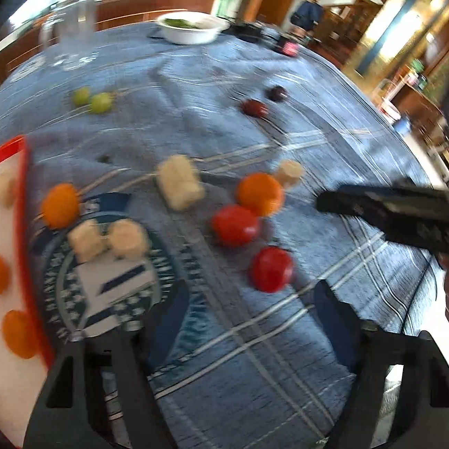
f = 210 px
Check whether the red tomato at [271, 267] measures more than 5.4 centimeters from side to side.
No.
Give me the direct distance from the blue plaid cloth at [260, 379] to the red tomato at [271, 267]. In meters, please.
0.086 meters.
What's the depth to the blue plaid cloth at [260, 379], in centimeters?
12.6 centimeters.
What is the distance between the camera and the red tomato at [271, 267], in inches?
5.7 inches.
